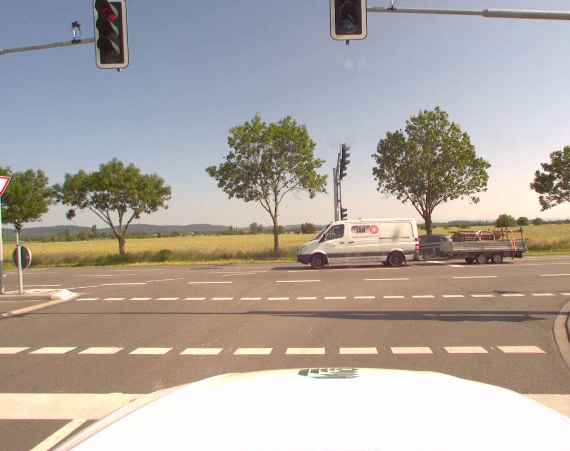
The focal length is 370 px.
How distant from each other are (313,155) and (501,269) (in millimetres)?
20244

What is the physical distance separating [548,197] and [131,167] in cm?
3879

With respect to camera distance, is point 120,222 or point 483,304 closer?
point 483,304

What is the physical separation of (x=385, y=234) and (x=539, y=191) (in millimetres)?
24993

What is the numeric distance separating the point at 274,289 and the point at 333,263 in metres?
7.00

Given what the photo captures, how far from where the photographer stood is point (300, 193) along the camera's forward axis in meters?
32.4

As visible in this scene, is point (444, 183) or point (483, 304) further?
point (444, 183)

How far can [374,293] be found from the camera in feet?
29.7

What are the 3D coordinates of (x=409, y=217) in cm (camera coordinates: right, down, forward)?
(613, -36, 1725)

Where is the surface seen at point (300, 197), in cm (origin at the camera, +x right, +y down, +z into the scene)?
(155, -241, 3225)

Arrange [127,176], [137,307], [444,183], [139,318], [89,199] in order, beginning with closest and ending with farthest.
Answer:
[139,318]
[137,307]
[444,183]
[127,176]
[89,199]

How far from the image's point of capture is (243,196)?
36036mm

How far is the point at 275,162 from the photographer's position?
1305 inches

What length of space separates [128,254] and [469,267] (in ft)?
97.0

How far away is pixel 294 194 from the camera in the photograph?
32.3 metres

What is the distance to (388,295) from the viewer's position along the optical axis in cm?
858

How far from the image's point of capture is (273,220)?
33.3 m

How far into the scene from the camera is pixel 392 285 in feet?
33.7

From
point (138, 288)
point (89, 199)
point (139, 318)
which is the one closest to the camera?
point (139, 318)

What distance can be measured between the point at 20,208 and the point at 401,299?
126ft

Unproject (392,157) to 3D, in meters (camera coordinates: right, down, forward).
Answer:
(10.25, -6.29, 33.53)

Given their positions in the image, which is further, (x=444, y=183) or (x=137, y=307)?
(x=444, y=183)

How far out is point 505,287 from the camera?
30.2ft
